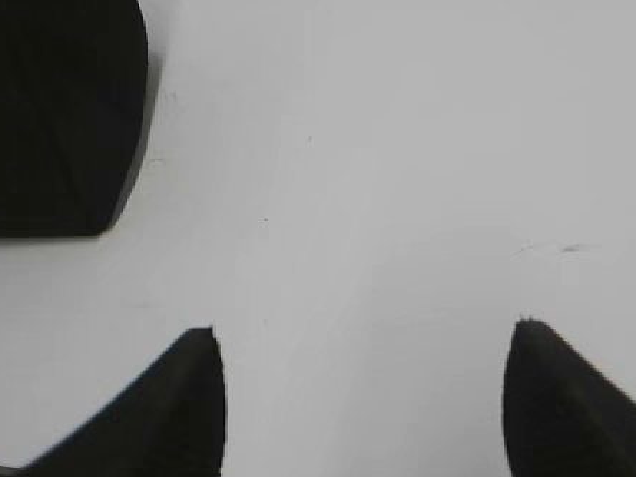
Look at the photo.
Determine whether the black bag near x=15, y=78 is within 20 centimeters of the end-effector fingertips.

no

